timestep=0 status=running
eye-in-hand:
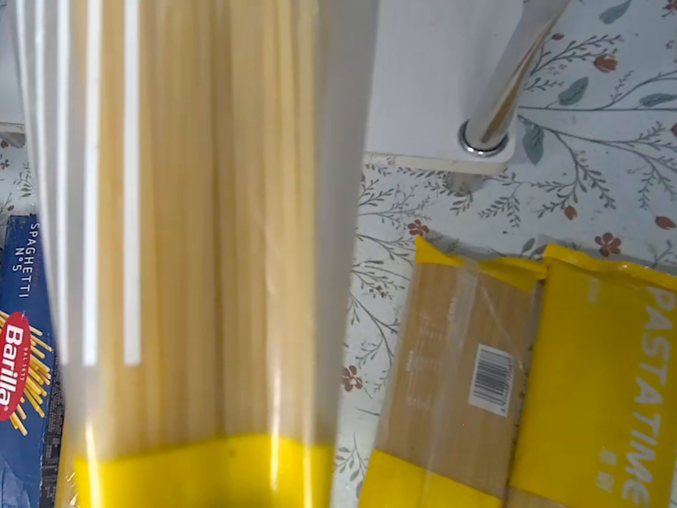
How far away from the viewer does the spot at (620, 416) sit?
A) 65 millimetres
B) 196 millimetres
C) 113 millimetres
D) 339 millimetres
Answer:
D
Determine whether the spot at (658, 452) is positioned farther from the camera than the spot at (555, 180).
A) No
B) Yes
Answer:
A
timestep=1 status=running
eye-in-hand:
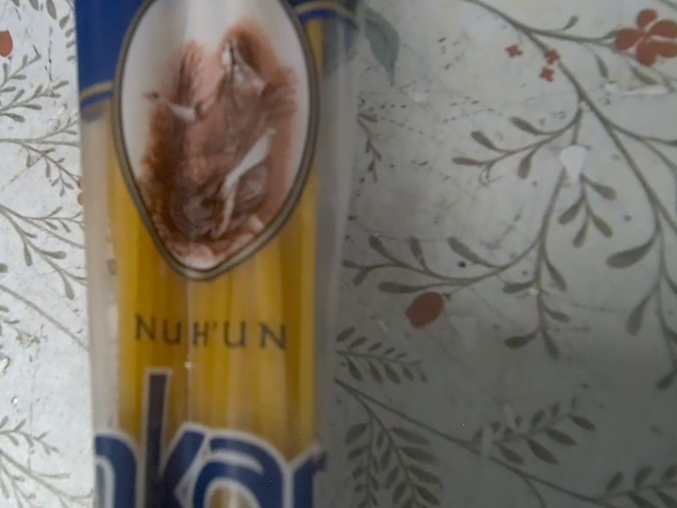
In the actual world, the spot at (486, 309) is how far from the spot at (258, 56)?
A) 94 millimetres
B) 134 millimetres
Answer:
A
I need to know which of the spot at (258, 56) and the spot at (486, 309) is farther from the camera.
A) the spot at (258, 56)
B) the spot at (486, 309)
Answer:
B
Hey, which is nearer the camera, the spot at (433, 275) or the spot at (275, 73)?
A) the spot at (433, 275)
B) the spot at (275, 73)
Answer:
B
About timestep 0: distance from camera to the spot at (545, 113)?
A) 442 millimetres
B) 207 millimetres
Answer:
A
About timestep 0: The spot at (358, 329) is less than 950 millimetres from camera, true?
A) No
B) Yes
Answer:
B
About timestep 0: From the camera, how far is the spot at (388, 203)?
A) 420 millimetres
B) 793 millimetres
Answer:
A
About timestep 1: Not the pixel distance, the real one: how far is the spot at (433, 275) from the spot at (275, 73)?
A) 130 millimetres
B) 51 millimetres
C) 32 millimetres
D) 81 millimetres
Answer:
D
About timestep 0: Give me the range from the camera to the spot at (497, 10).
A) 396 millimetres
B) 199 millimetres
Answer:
A
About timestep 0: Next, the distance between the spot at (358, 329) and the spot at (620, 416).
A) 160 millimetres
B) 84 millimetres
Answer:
A
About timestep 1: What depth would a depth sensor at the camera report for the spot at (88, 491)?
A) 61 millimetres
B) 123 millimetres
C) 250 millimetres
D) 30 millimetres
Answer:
B
